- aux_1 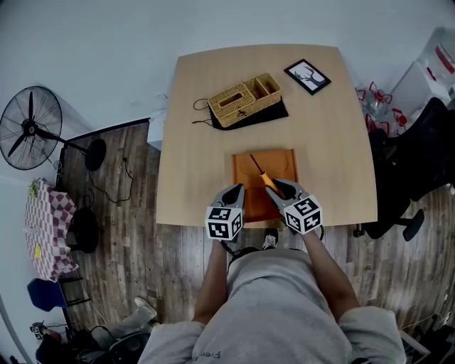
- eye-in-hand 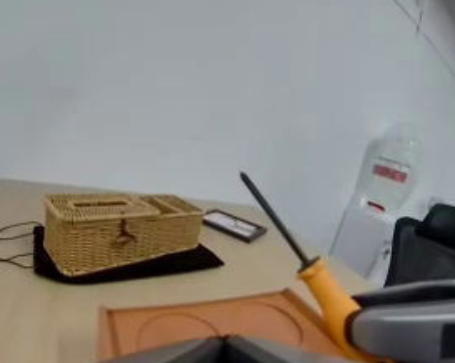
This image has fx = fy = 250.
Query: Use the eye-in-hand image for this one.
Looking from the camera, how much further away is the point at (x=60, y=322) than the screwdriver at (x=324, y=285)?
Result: Approximately 10.3 cm.
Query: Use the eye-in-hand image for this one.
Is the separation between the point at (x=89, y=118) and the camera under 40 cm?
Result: No.
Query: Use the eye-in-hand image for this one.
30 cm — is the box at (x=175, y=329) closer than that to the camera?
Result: Yes.
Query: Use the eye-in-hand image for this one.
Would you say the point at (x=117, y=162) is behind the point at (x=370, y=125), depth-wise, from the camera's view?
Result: No.
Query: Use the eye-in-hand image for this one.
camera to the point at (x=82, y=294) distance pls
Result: Approximately 30.3 cm.
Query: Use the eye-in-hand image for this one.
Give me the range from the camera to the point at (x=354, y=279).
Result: Approximately 58.6 cm.
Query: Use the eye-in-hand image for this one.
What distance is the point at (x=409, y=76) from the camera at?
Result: Approximately 140.6 cm.
